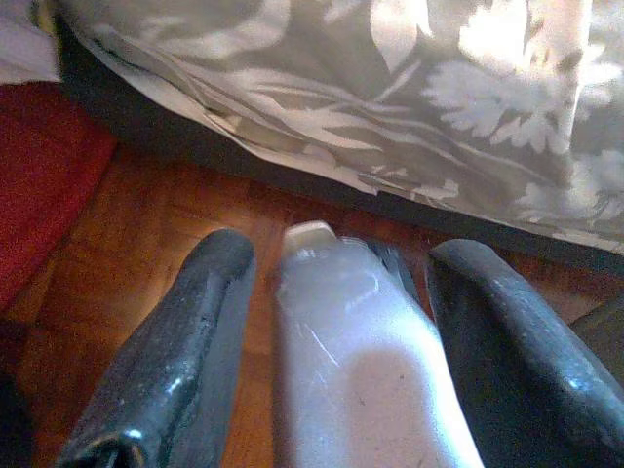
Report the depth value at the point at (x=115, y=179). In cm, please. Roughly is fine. I'd say 56 centimetres.
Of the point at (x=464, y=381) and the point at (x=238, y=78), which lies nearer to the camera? It's the point at (x=464, y=381).
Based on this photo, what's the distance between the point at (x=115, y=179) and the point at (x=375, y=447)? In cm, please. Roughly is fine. Roughly 57 centimetres in a straight line.
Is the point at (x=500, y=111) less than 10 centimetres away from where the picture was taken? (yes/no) No.
